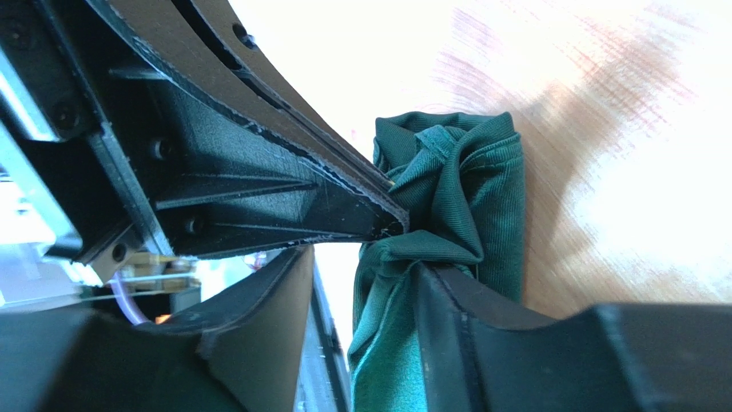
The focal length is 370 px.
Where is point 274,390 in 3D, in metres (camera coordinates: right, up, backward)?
(-0.021, -0.046, -0.090)

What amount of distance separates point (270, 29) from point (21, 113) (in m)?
0.41

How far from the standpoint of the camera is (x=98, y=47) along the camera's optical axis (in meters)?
0.09

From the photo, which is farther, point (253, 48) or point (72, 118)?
point (253, 48)

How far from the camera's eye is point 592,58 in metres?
0.11

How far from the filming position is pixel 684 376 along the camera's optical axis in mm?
30

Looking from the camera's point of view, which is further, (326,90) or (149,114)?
(326,90)

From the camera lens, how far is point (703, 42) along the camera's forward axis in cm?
8.4

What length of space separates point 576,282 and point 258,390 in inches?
3.74

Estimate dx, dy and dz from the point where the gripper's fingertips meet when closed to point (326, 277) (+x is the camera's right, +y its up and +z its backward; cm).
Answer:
(-2.7, -4.1, -14.6)

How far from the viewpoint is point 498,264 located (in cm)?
12.1

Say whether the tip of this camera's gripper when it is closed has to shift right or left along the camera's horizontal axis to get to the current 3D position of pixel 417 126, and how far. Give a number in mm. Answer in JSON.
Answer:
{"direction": "right", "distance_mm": 21}

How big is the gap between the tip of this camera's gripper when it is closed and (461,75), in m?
0.08

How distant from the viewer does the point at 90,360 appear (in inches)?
1.40

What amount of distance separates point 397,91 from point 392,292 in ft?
0.38

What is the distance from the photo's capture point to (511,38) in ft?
0.43

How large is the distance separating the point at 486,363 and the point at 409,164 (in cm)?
7.8

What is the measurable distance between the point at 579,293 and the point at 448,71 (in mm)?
103

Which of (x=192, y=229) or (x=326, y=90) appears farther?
(x=326, y=90)

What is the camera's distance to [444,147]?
0.12m

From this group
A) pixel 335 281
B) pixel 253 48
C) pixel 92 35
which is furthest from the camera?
pixel 335 281

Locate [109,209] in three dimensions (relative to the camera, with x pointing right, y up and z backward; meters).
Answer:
(-0.078, -0.002, -0.113)

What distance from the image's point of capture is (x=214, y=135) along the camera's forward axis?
0.11 m

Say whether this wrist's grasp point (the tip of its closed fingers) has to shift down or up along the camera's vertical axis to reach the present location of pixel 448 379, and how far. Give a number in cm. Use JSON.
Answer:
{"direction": "down", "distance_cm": 2.3}

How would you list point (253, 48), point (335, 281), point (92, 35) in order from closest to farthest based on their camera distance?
point (92, 35)
point (253, 48)
point (335, 281)

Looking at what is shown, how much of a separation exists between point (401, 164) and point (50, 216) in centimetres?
10.7

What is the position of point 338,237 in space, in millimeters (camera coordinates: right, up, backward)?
(-8, -11, -129)
